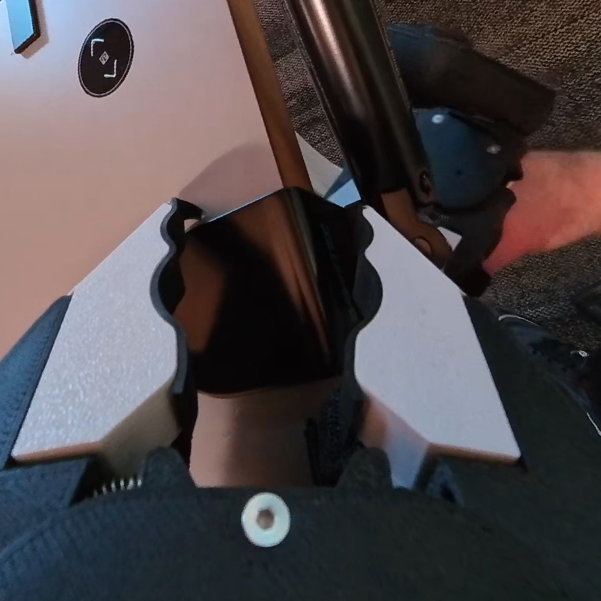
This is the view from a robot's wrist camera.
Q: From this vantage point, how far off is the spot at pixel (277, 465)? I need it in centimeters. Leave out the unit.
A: 13.8
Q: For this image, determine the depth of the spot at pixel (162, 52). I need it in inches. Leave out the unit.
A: 5.6
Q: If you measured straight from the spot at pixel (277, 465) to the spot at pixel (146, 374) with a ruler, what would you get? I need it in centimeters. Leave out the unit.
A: 7.9
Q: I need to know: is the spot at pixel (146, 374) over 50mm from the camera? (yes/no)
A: yes
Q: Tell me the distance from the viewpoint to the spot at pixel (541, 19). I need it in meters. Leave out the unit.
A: 0.709
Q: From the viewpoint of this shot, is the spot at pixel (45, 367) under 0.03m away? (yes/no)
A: no
